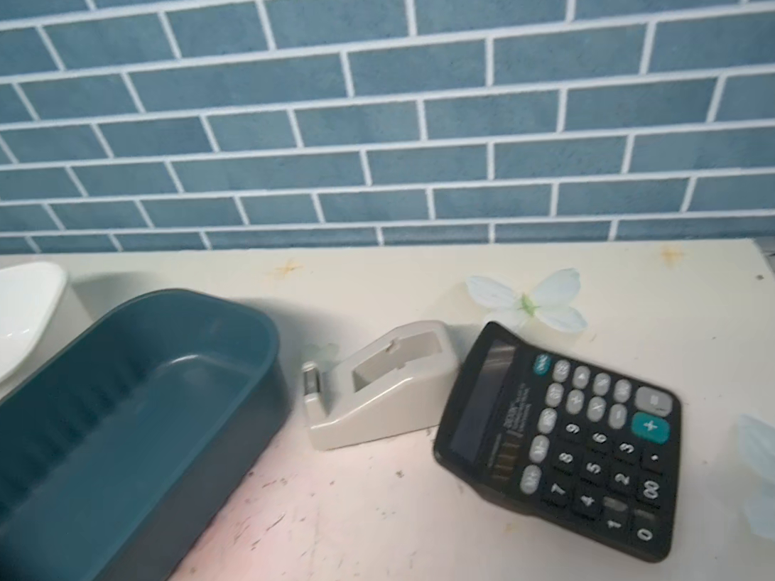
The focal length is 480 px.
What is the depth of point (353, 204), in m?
0.522
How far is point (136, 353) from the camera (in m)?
0.398
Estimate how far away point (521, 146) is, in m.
0.456
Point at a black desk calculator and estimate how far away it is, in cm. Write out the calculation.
Location: (559, 432)
Endpoints: (449, 395), (677, 483)
Size in the image = √((677 − 449)² + (483 − 395)²) = 244 px
True size ≈ 14.6 cm
Depth = focal length × true size ÷ size in the image = 480 × 14.6 ÷ 244 = 28.7 cm
